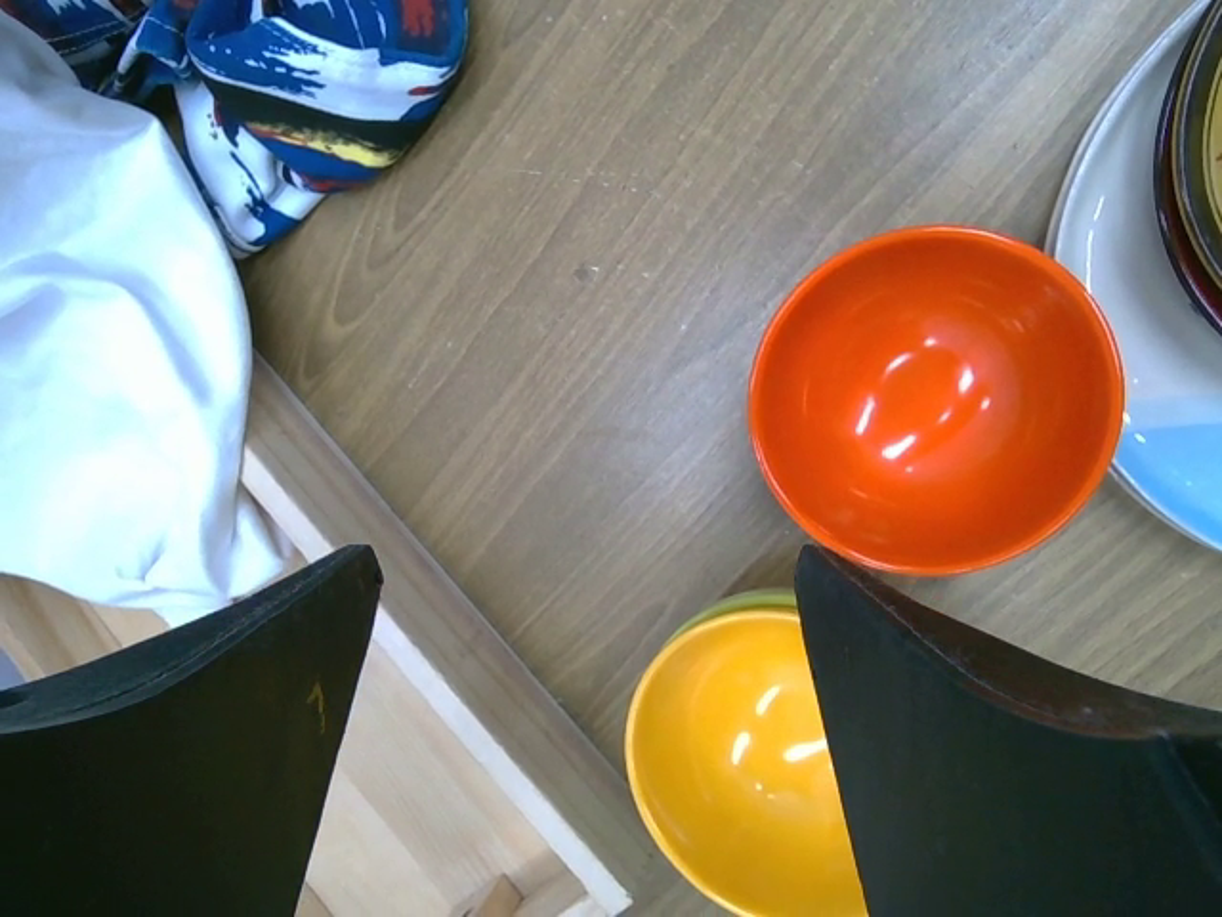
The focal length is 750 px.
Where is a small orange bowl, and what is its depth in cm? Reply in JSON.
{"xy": [936, 409], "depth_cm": 26.2}
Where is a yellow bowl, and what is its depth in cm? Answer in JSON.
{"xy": [732, 778], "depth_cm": 28.3}
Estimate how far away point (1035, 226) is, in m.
0.267
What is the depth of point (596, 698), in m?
0.362
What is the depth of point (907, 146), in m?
0.276
